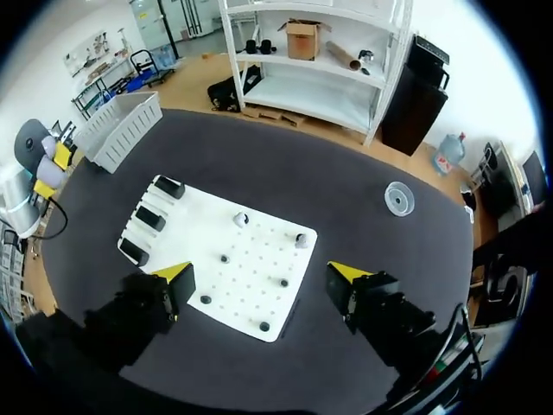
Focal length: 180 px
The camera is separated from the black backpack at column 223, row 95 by 144.3 centimetres.
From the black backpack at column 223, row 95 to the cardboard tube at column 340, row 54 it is 107.1 centimetres.
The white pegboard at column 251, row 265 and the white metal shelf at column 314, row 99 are 151.1 centimetres apart.
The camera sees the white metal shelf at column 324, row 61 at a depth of 86.7 centimetres.
